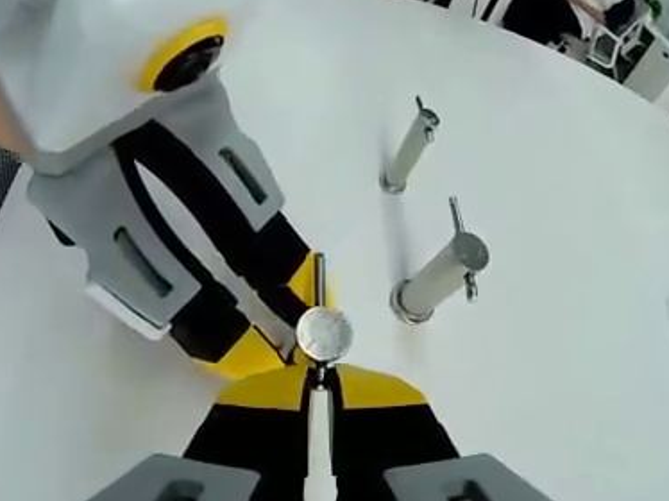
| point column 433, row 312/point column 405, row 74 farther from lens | point column 405, row 74 |
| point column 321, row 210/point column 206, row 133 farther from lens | point column 321, row 210 |
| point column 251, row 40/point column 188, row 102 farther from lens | point column 251, row 40 |
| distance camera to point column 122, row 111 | 0.082 metres |
